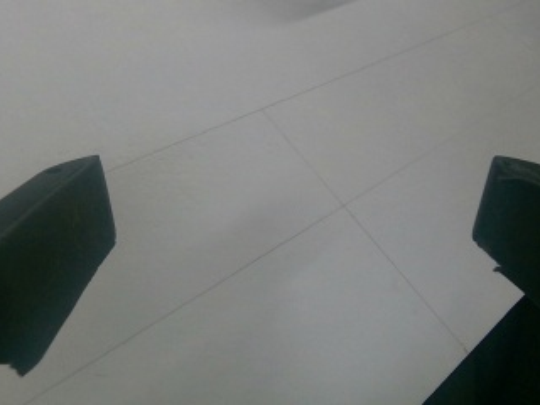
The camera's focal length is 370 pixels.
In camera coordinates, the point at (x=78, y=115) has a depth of 23 centimetres.
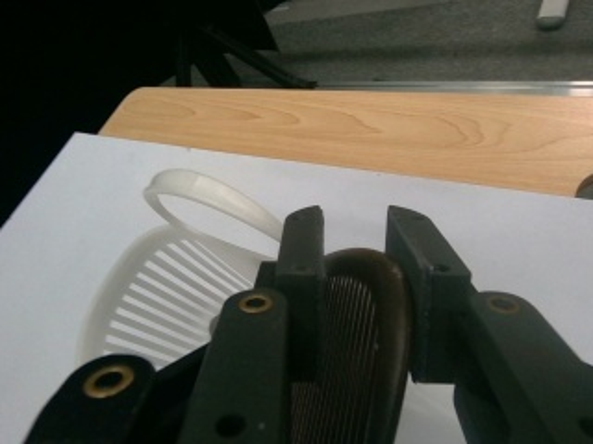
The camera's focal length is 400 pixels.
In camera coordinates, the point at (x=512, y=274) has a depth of 21 centimetres.
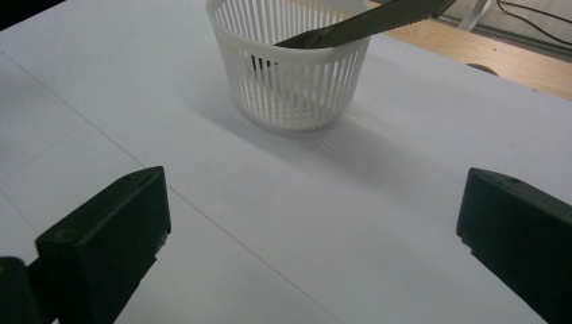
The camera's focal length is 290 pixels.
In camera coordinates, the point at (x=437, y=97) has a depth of 30 centimetres.
